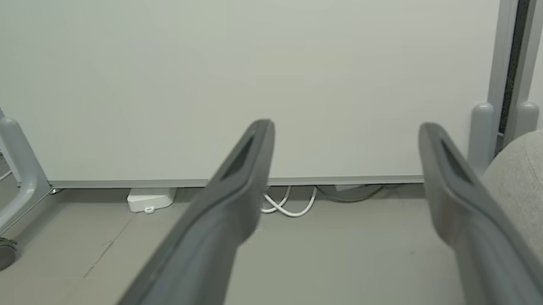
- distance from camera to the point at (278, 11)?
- roughly 60.2cm
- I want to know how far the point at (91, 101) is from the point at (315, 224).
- roughly 50.4cm
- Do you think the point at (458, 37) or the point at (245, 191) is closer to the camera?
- the point at (245, 191)
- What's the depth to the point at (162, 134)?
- roughly 79.8cm
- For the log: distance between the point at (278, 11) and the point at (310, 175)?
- roughly 34.0cm
